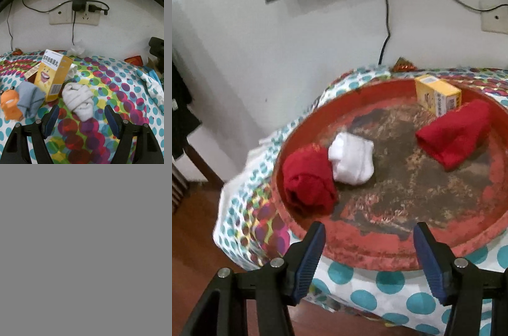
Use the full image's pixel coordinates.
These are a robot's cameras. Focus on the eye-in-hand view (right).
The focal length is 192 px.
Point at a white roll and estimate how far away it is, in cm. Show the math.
Location: (352, 163)
Opposite edges: (351, 133), (351, 185)
Apparent size = 185 - 133 = 52 px
Real size ~ 5.7 cm
Distance from the camera = focal length * real size / apparent size = 192 * 5.7 / 52 = 21.0 cm
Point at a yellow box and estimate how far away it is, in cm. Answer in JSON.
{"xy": [437, 96], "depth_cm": 24.7}
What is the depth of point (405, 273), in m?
0.143
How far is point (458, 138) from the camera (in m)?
0.193
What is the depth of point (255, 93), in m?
0.598
